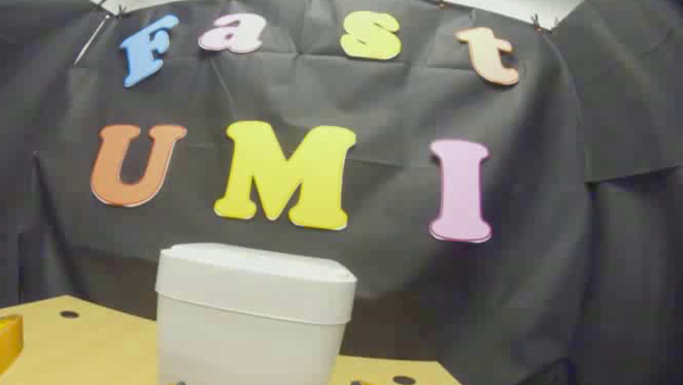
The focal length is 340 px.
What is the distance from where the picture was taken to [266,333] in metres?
0.27

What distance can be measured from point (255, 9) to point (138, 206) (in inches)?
34.78

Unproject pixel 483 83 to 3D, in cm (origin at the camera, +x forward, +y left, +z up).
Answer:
(90.0, -44.9, 39.2)

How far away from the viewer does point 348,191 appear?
83.9cm

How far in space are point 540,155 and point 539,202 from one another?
15.7 cm

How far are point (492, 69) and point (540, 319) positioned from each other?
0.84 m

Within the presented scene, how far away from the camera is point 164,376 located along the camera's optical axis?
25.7 cm

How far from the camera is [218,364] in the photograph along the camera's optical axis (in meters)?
0.26

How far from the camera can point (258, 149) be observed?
0.86 m

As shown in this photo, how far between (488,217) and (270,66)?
78.2cm

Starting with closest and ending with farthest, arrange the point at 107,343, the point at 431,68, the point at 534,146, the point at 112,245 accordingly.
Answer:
1. the point at 107,343
2. the point at 112,245
3. the point at 534,146
4. the point at 431,68

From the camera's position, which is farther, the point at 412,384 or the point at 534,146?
the point at 534,146

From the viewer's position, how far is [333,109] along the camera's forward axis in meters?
0.90

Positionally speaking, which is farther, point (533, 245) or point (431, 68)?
point (431, 68)

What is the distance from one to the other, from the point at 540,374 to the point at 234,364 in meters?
0.93

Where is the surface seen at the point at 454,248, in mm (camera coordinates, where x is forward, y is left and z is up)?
(797, -294, -148)

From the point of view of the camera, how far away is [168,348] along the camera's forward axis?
0.860ft

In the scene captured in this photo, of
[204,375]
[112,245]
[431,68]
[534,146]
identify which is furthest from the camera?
[431,68]

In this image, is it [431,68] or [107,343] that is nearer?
[107,343]

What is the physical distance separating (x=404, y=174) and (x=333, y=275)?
576 mm

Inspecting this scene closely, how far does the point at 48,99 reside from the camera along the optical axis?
2.507 feet

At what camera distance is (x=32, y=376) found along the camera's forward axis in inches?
10.71

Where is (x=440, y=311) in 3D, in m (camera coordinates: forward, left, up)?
(0.779, -0.270, -0.332)
